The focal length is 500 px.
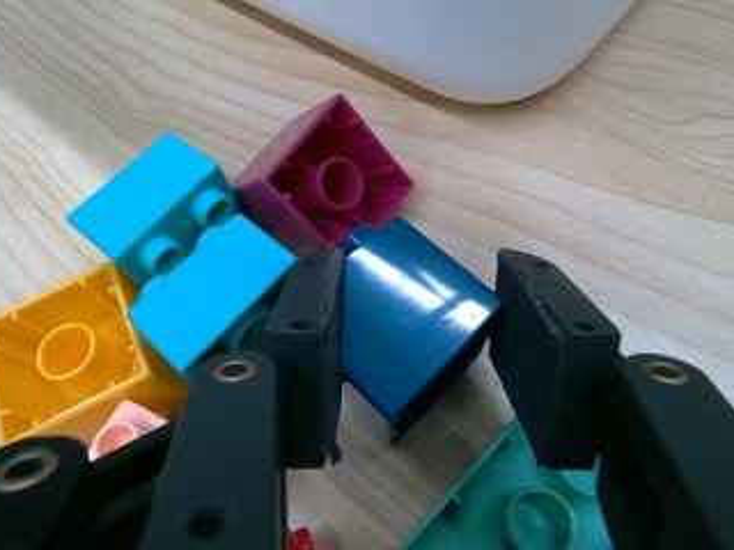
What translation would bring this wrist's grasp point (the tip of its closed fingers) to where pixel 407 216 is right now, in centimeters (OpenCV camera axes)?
(0.0, -2.3, 3.0)

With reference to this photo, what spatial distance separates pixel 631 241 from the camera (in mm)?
131

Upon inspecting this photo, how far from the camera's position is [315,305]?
3.11 inches

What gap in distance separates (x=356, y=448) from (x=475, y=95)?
0.102 meters

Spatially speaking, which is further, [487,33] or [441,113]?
[441,113]

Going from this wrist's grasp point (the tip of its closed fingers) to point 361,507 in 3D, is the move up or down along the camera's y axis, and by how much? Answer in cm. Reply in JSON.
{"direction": "down", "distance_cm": 4.4}

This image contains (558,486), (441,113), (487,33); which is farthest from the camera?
(441,113)

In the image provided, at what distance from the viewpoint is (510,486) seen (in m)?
0.098

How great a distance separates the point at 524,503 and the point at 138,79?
0.182 meters

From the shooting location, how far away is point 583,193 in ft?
0.457

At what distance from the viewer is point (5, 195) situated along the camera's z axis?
16.1 cm

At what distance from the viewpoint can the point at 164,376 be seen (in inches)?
4.29

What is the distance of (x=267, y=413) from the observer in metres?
0.062

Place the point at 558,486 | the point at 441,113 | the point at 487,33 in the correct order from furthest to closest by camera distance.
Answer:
1. the point at 441,113
2. the point at 487,33
3. the point at 558,486

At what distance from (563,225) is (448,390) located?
56 mm

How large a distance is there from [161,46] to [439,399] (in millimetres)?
164

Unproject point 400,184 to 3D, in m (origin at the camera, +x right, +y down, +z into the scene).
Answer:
(0.009, -0.024, 0.135)

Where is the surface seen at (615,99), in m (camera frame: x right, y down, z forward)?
(0.078, -0.055, 0.154)

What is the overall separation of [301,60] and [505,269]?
121 mm

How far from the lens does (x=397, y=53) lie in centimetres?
14.5

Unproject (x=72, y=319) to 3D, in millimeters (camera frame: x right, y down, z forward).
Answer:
(-70, 11, 119)

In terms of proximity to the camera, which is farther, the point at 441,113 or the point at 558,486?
the point at 441,113

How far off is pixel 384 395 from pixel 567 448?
3.0cm

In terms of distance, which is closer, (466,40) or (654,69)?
(466,40)

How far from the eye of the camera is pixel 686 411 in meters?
0.060

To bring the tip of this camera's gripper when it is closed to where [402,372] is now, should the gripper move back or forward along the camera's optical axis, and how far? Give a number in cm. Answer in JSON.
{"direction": "back", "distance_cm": 2.8}

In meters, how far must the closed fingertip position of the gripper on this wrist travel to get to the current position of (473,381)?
0.024
